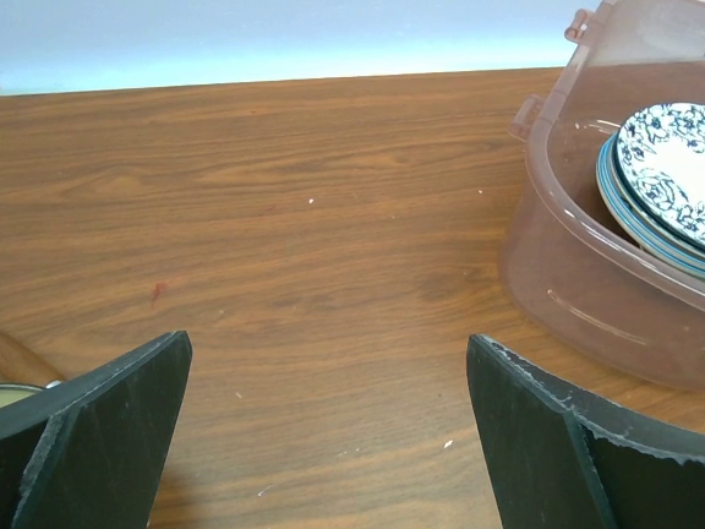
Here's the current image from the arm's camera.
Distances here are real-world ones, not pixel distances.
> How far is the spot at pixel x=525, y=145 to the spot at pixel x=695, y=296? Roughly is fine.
15 cm
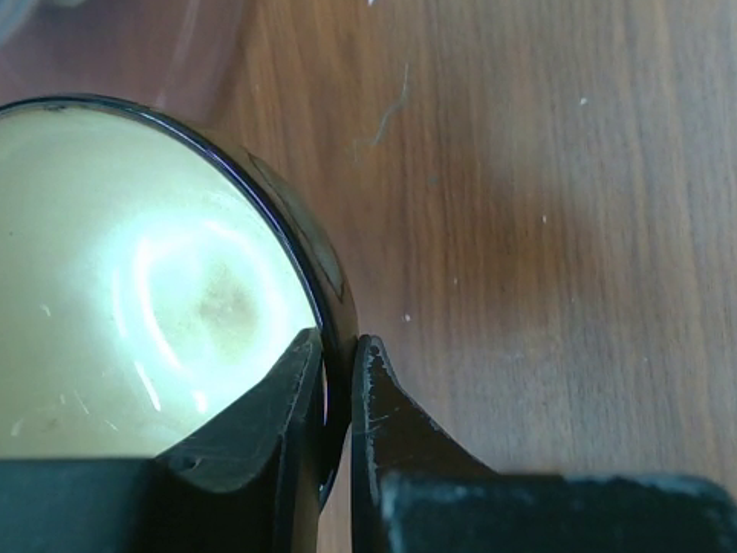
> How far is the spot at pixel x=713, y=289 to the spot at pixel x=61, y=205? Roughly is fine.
22 cm
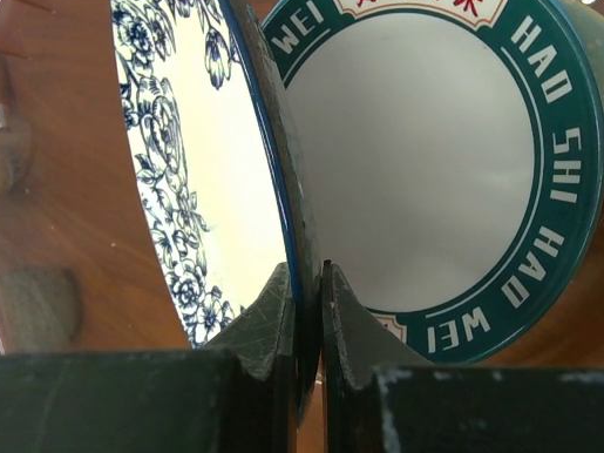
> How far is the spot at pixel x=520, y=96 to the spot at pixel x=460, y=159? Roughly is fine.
4 cm
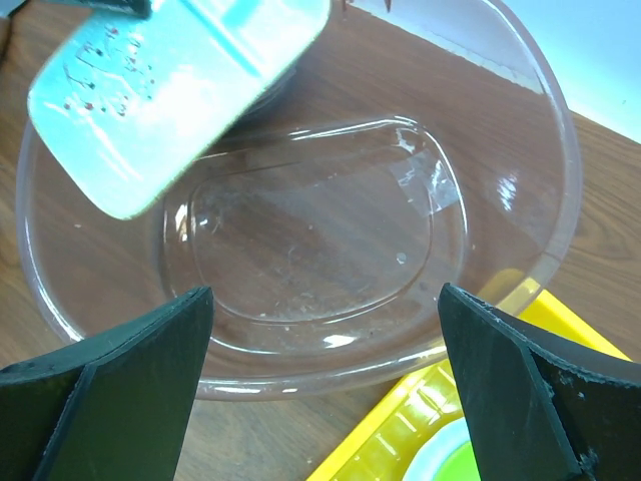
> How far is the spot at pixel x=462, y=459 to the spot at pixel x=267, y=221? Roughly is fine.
29 cm
